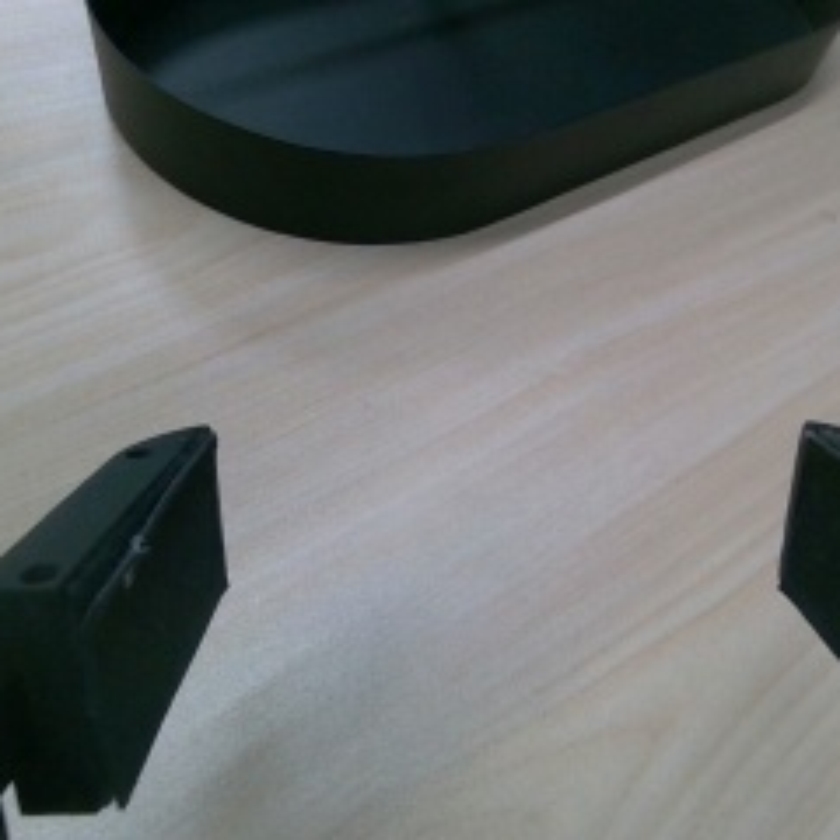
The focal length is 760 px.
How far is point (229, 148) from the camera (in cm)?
18.5
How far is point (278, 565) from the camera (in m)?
0.154
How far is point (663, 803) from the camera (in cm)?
14.0
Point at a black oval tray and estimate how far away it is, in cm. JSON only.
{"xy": [425, 166], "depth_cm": 18.8}
